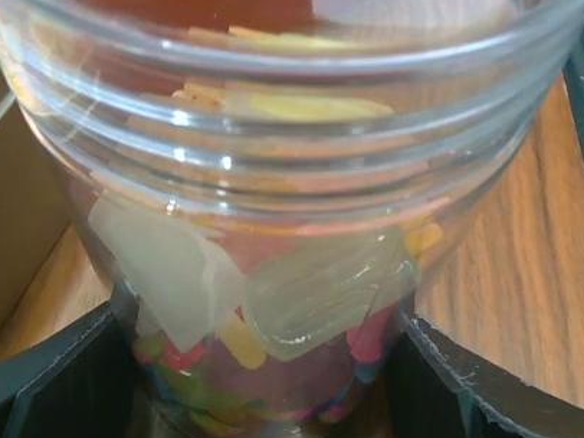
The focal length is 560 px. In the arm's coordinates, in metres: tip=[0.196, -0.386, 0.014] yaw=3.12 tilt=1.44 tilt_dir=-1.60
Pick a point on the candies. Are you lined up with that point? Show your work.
Candies: at (240, 345)
Going straight down, the gripper lands at: (261, 325)
Gap right in the image ≈ -0.003 m
Gap up in the image ≈ -0.031 m
Image right, in the arm's axes = (cos(yaw), sin(yaw)) = (cos(3.12), sin(3.12)) = (-1.000, 0.022)
Image up, in the arm's axes = (-sin(yaw), cos(yaw)) = (-0.022, -1.000)
Move = gap right · image right + gap up · image up = -0.003 · (-1.000, 0.022) + (-0.031) · (-0.022, -1.000) = (0.004, 0.031) m
Goal = tip + move = (0.196, -0.386) + (0.004, 0.031) = (0.200, -0.355) m
Distance to move = √(0.004² + 0.031²) = 0.031 m
Lined up (within 0.02 m)? 0.031 ≥ 0.02, so no
